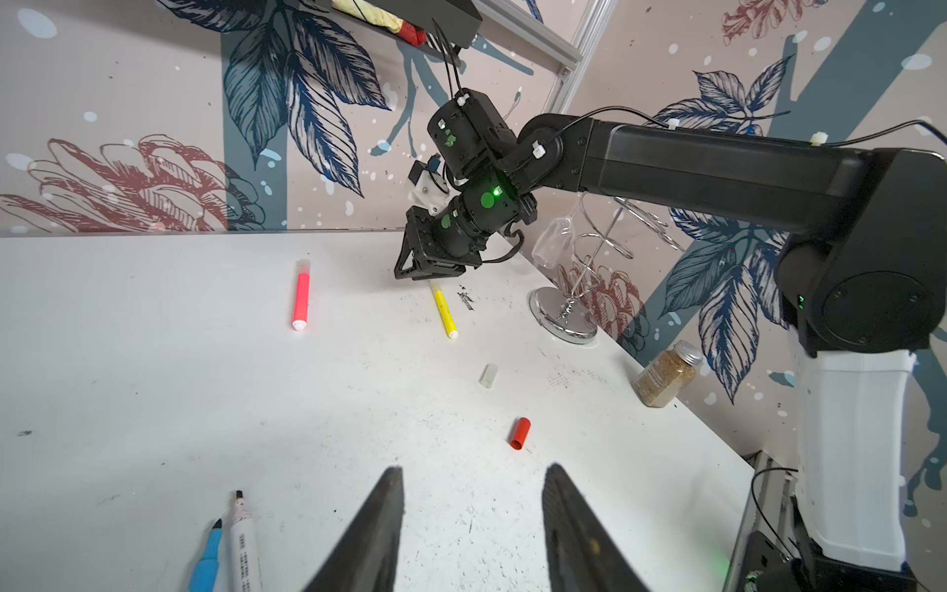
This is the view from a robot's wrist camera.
- Up or down in the image to point at the blue pen at <206, 559>? Tell me briefly.
- Down, toward the blue pen at <206, 559>.
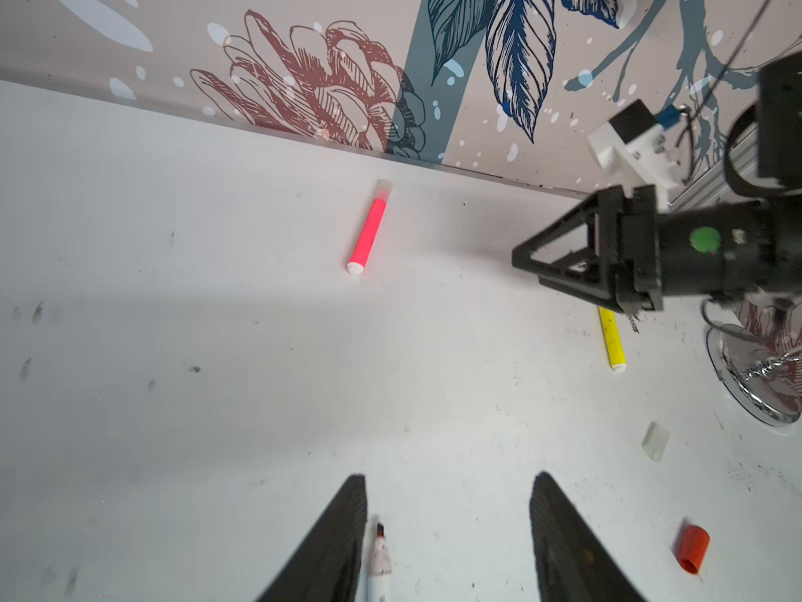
- Up or down in the image to point at the white pen at <379, 563>? Tell me briefly.
- Down, toward the white pen at <379, 563>.
